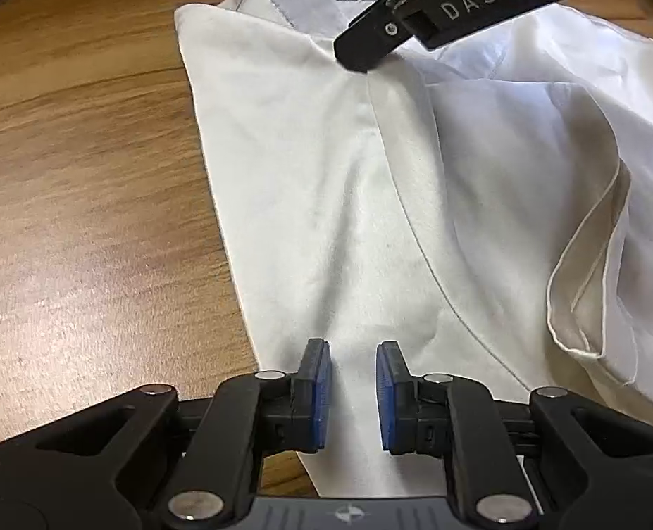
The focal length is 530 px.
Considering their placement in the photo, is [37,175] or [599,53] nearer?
[37,175]

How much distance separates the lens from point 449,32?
0.488 feet

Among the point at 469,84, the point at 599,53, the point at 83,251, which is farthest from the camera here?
the point at 599,53

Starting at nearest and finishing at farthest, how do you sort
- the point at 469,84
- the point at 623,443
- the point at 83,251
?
the point at 623,443
the point at 83,251
the point at 469,84

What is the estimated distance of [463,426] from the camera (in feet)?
0.287

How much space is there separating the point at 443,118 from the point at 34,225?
0.163m

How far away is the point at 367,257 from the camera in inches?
6.69

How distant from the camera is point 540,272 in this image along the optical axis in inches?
7.47

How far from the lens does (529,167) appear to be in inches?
8.04

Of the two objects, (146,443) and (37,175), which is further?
(37,175)

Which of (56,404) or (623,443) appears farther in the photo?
(56,404)

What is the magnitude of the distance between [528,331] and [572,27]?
0.225 metres

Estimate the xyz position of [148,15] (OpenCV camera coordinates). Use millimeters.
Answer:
(-89, -120, 227)

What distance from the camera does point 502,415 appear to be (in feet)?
0.304

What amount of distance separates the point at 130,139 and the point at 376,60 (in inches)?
3.92

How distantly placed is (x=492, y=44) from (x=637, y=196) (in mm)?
113

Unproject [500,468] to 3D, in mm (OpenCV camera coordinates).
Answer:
(26, 31, 72)

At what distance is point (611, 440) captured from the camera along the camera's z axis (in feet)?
0.263

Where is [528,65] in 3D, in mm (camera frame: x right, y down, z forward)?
(110, -108, 258)

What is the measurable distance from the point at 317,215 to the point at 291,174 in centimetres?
1.8

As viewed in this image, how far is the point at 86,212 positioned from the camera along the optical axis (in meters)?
0.177

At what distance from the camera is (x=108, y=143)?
0.192 metres

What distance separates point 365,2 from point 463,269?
0.167m
